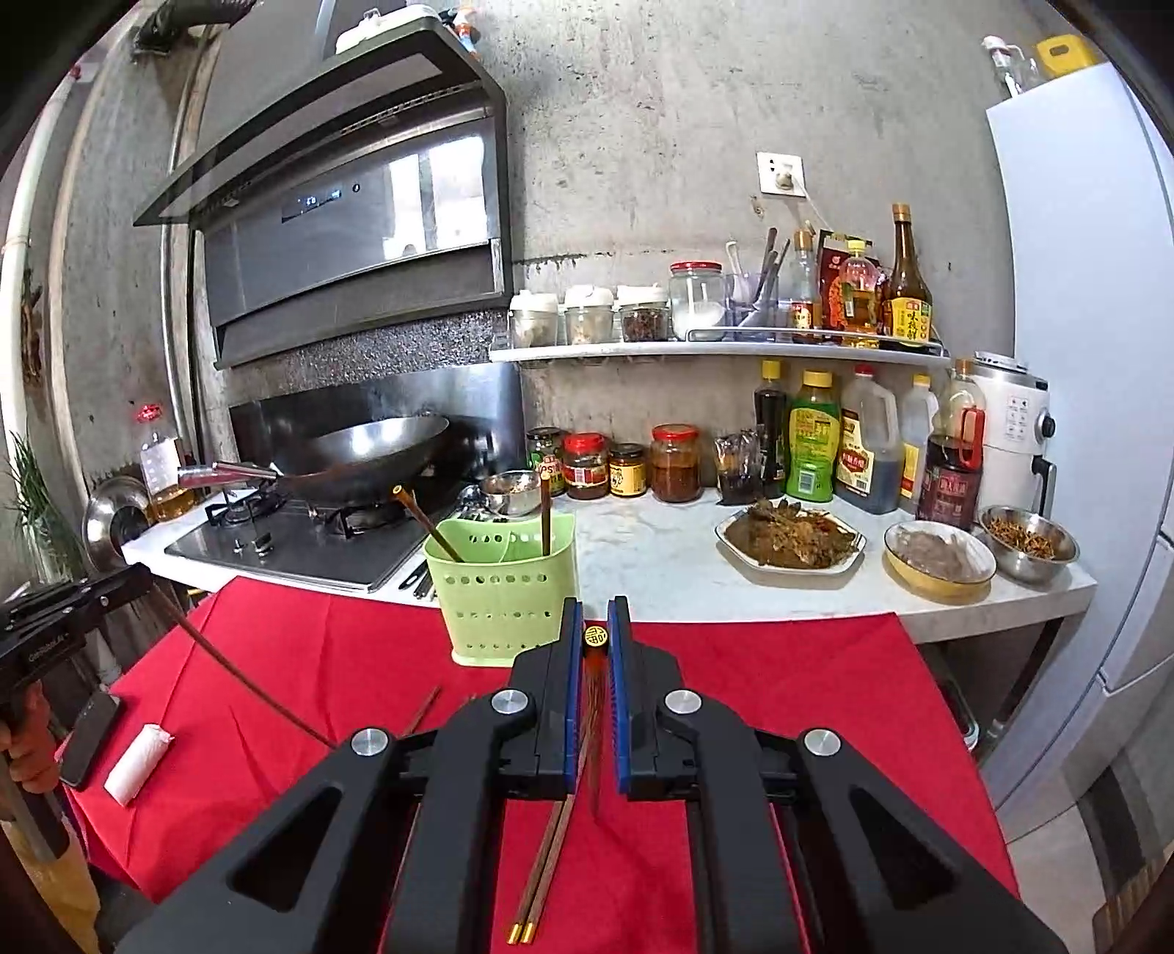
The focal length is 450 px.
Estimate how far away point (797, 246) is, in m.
0.614
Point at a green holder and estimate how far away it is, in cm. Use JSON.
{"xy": [507, 595], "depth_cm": 41.0}
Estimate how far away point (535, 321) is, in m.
0.725
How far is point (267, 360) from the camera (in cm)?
93.3
